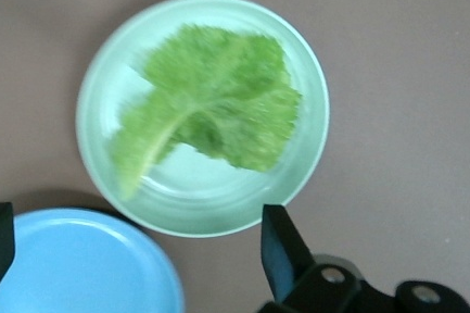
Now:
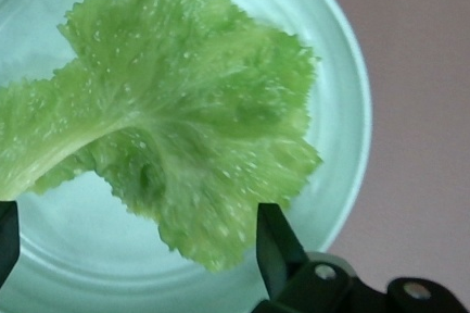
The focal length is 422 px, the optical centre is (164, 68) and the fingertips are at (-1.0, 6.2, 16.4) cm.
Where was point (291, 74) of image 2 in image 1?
[269, 54]
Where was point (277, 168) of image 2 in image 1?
[278, 107]
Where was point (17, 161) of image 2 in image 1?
[144, 148]
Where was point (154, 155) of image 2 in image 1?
[211, 123]
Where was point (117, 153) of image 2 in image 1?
[192, 128]
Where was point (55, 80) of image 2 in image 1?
[148, 102]
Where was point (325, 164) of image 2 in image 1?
[308, 97]
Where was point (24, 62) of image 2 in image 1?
[129, 99]
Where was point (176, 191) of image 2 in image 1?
[227, 136]
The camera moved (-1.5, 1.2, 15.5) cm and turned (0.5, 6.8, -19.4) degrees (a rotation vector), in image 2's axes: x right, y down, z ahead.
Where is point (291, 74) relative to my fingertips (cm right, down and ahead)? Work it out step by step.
Same point in image 1: (269, 54)
Lens distortion: small
With the camera's turn undone = (269, 54) rotated by (-0.5, -6.8, 19.4) degrees = (216, 84)
Disparity in x = 216 - 291 = -75 px
Pixels from centre = 216 - 164 = 52 px
Depth = (focal length * move right - pixels from centre * move ahead) / disparity = (422 * (-1.5) - 52 * 15.5) / (-75) = (-633 - 806) / (-75) = -1439 / (-75) = 19.2 cm
Right of the camera = (x - centre x) * depth / focal length = (291 - 164) * 19.2 / 422 = 5.8 cm
Down from the camera = (y - centre y) * depth / focal length = (74 - 68) * 19.2 / 422 = 0.3 cm
From the fingertips = (right, down, depth) - fingertips = (5.8, 0.3, 19.2) - (-1.0, 6.2, 16.4) = (6.8, -5.9, 2.8) cm
Would the fingertips close on that exact spot? no
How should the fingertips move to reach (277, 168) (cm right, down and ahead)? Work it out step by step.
Same point in image 1: (278, 107)
Lens distortion: small
With the camera's turn undone = (278, 107) rotated by (-0.5, -6.8, 19.4) degrees = (207, 136)
Disparity in x = 207 - 277 = -70 px
Pixels from centre = 207 - 164 = 43 px
Depth = (focal length * move right - pixels from centre * move ahead) / disparity = (422 * (-1.5) - 43 * 15.5) / (-70) = (-633 - 666.5) / (-70) = -1299.5 / (-70) = 18.6 cm
Right of the camera = (x - centre x) * depth / focal length = (277 - 164) * 18.6 / 422 = 5.0 cm
Down from the camera = (y - centre y) * depth / focal length = (168 - 68) * 18.6 / 422 = 4.4 cm
From the fingertips = (right, down, depth) - fingertips = (5.0, 4.4, 18.6) - (-1.0, 6.2, 16.4) = (6.0, -1.8, 2.2) cm
Would the fingertips close on that exact spot? no
